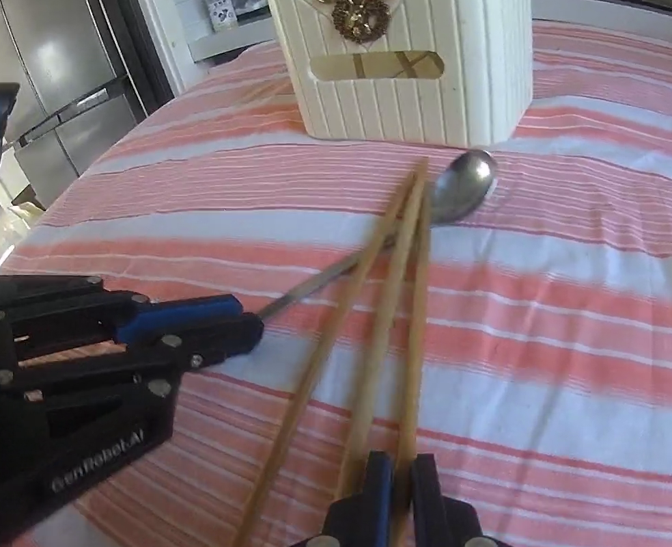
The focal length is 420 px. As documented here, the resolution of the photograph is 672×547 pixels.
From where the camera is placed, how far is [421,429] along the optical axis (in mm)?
128

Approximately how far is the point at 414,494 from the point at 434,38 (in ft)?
0.75

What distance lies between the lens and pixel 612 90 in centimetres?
29.1

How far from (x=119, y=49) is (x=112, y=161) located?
548 mm

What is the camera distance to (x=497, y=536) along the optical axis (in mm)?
96

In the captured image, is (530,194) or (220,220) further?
(220,220)

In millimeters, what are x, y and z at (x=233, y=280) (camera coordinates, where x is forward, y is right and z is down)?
(211, -52, 2)

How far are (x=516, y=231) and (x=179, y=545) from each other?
195 millimetres

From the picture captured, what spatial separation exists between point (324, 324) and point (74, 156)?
4.384 ft

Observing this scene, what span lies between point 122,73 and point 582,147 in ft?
3.27

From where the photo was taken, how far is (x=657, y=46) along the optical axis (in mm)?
425

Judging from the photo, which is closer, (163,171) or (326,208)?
(326,208)

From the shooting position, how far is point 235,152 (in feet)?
1.10

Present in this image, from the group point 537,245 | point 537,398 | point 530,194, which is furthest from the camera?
point 530,194

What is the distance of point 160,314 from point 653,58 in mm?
600

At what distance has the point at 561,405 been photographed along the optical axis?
12.0cm

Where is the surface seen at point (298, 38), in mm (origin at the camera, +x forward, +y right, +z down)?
(256, -31, -162)

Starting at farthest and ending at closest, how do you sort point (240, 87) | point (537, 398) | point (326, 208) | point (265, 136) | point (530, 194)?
point (240, 87) → point (265, 136) → point (326, 208) → point (530, 194) → point (537, 398)

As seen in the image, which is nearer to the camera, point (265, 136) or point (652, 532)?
point (652, 532)

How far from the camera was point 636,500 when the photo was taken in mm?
89

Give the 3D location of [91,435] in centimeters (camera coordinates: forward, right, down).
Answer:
(8.9, -6.5, 3.7)

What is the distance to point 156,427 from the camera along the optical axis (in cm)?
10.8

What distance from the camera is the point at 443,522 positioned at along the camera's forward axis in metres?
0.08
